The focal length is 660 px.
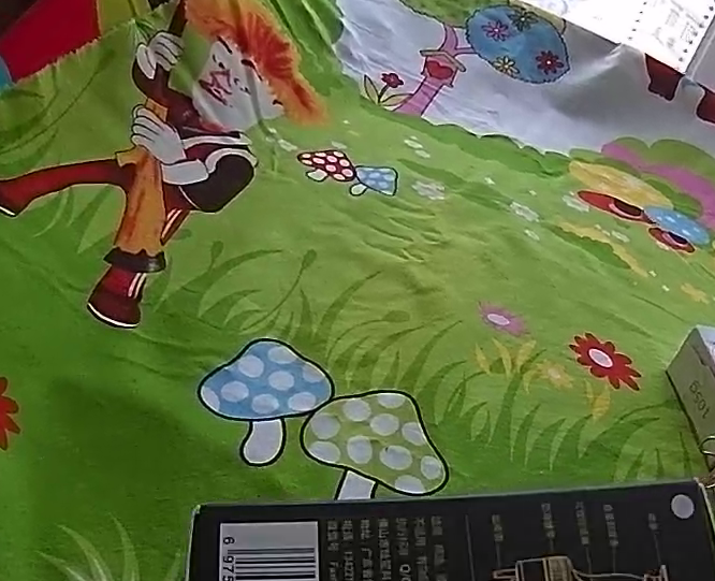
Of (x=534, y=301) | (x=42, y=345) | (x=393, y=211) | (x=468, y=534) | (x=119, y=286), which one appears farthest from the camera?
(x=393, y=211)

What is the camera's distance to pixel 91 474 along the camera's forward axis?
21.7 cm

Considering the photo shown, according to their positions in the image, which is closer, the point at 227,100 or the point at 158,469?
the point at 158,469

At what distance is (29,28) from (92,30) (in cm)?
4.1

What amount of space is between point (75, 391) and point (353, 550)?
0.186m

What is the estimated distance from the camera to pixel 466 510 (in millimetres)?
93

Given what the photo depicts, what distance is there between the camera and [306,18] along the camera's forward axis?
1.570 ft

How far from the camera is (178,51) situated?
1.234 ft

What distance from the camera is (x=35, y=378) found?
0.238m

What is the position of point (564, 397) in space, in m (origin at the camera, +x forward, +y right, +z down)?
(0.295, 0.096, 0.049)

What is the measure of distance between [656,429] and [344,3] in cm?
42.6

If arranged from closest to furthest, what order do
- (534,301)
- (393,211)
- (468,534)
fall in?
(468,534) → (534,301) → (393,211)

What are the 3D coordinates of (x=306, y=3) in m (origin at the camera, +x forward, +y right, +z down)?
(0.487, -0.046, -0.226)

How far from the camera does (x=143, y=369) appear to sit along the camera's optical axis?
25.5cm

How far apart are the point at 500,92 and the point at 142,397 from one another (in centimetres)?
41.5

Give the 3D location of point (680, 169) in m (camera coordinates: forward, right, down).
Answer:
(0.518, 0.272, -0.113)

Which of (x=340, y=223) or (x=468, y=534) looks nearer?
(x=468, y=534)

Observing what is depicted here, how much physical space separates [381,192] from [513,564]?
1.043 feet

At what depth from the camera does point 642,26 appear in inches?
24.11

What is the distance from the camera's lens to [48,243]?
0.914ft

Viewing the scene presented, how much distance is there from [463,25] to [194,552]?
1.855ft

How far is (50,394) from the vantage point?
0.237 meters
